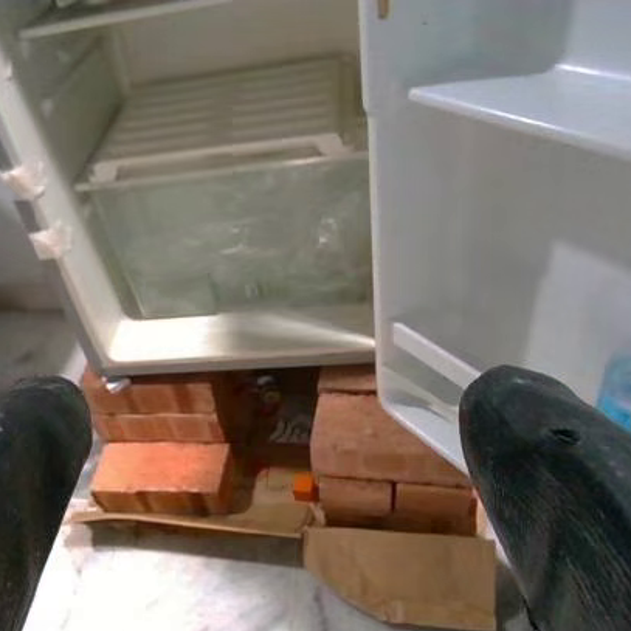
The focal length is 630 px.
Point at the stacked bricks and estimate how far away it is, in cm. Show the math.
Location: (163, 465)
Edge pixels: (165, 511), (167, 375)
Size in the image = √((167 − 165)² + (511 − 375)²) = 136 px
True size ≈ 21.5 cm
Distance = focal length × true size ÷ size in the image = 630 × 21.5 ÷ 136 = 99.6 cm
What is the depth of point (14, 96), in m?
0.678
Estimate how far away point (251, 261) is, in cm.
85.5
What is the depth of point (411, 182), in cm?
49.7
